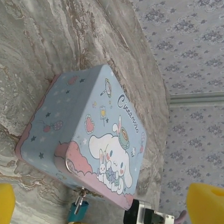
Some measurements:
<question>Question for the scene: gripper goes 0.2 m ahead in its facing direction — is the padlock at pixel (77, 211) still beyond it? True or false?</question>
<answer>False.</answer>
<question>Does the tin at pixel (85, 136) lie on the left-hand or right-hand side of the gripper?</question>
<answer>From what I can see, left.</answer>
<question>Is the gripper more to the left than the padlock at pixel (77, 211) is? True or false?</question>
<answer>False.</answer>
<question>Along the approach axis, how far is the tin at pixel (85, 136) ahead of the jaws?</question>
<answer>Looks like 0.097 m.</answer>
